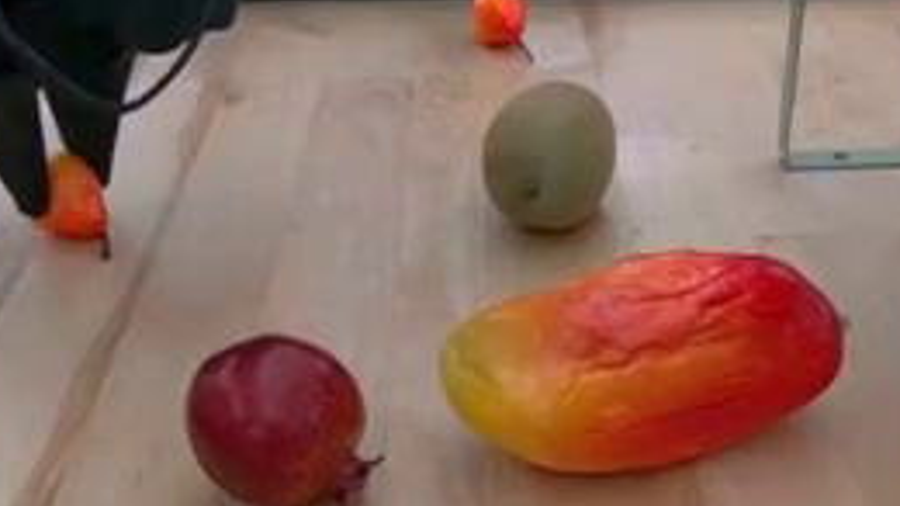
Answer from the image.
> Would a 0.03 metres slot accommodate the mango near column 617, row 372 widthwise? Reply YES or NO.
NO
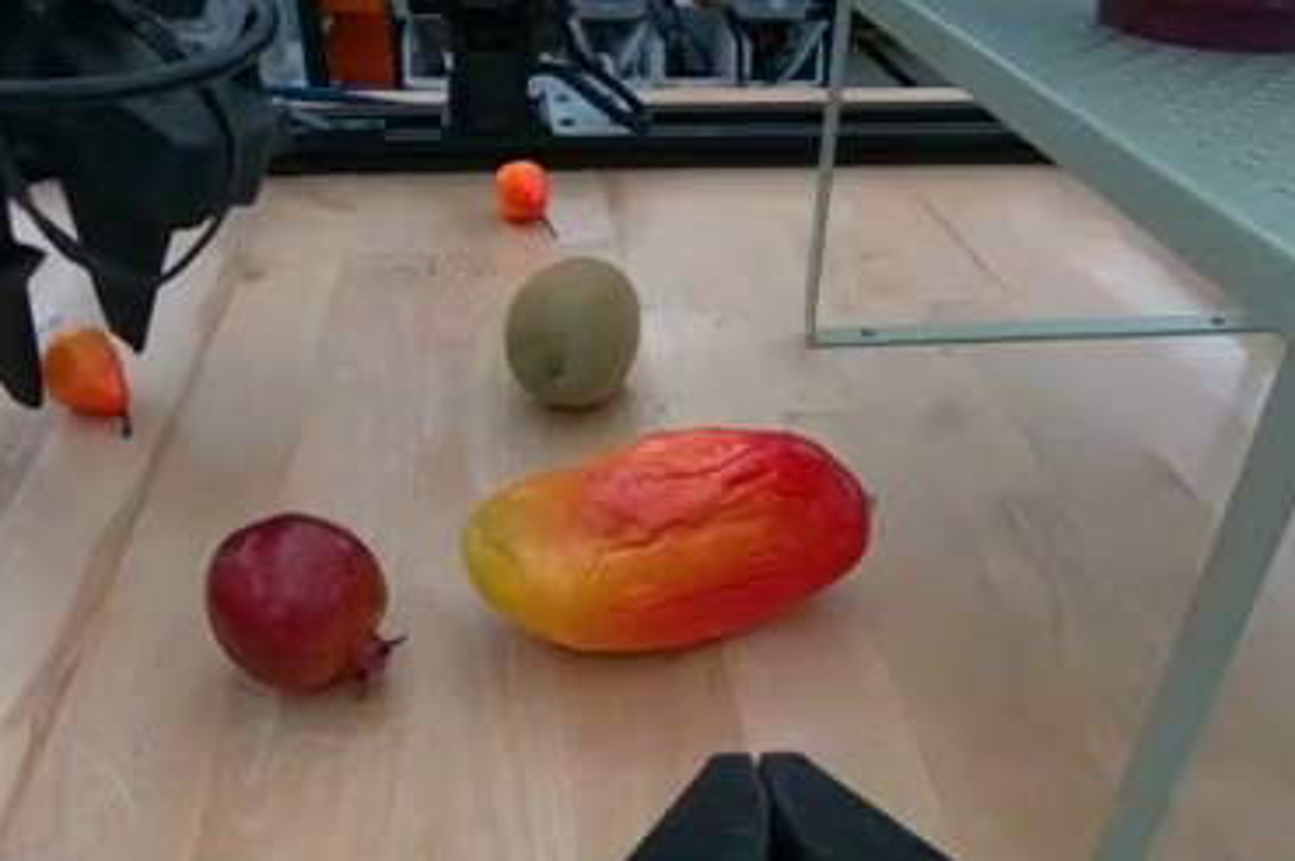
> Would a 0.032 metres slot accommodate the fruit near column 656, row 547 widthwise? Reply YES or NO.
NO
